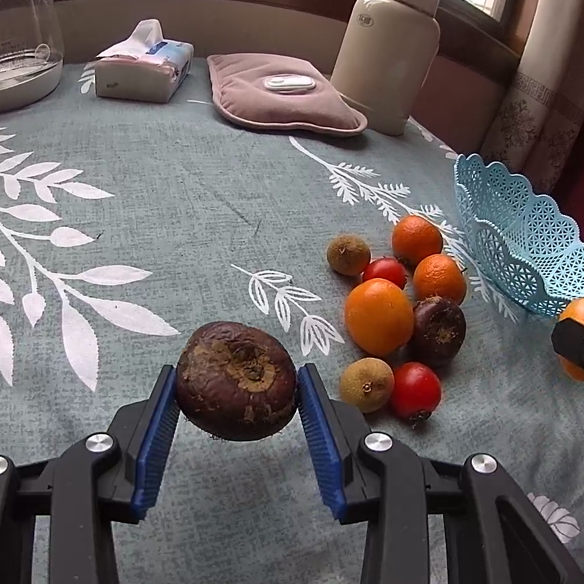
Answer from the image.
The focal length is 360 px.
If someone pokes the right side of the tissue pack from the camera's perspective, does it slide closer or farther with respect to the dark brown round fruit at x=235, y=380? farther
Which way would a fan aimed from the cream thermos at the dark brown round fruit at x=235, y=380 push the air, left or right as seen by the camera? left
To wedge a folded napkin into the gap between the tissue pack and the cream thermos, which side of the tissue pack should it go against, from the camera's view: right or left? right
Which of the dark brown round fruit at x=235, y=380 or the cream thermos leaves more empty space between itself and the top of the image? the dark brown round fruit
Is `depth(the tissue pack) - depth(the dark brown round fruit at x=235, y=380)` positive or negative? positive
